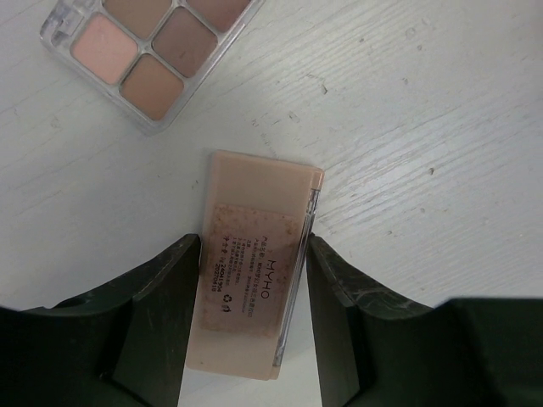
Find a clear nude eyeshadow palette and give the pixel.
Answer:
[153, 52]

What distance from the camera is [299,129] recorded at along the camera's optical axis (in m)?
0.142

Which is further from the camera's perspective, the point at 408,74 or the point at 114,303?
the point at 408,74

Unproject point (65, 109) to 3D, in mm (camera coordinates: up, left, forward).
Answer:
(39, 80, 132)

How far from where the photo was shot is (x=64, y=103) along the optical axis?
0.432ft

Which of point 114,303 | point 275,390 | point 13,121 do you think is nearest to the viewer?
point 114,303

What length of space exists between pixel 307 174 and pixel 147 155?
6.8 cm

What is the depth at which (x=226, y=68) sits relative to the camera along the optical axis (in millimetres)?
133

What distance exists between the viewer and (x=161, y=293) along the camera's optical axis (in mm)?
96

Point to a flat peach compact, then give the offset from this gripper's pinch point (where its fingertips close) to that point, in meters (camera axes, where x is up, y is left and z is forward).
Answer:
(254, 280), offset (-0.016, -0.001, -0.003)

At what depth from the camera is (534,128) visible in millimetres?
152

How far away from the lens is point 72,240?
0.481 feet

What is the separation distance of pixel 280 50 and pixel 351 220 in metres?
0.080

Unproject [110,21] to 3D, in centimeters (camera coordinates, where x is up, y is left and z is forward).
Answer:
(6.9, 5.7, 12.2)

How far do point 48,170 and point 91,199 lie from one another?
20 millimetres

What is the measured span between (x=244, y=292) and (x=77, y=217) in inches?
3.15

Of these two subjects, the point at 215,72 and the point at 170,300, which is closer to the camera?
the point at 170,300

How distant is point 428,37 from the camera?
0.137m

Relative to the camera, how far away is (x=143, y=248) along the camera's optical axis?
0.494 feet
